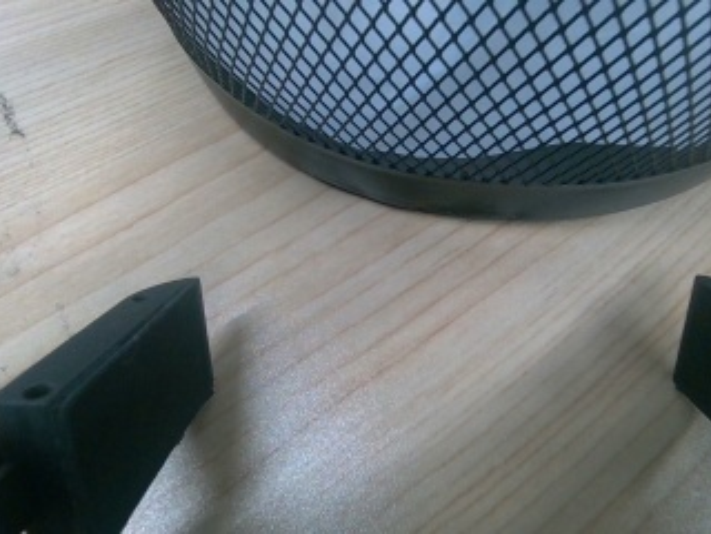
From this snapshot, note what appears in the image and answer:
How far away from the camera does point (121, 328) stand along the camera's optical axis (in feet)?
0.243

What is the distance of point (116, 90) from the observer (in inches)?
7.11

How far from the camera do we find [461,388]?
127 mm

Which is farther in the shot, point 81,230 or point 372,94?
point 81,230

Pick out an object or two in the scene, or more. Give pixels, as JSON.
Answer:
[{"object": "mesh", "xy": [498, 90]}]

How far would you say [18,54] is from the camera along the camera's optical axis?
0.191 metres

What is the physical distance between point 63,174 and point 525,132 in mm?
146

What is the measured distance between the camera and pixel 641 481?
0.115 metres

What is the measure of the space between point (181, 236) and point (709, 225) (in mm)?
167

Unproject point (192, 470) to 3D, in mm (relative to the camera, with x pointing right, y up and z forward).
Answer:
(-40, -50, 121)

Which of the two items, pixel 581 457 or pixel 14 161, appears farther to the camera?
pixel 14 161

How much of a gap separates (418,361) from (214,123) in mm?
109

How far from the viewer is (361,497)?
117mm

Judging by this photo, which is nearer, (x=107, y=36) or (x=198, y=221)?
(x=198, y=221)

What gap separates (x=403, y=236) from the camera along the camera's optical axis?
0.487ft

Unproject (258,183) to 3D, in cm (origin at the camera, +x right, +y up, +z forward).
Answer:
(-3.1, 2.7, 15.9)

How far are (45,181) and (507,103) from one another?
14.7 cm

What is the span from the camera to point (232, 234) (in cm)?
15.1
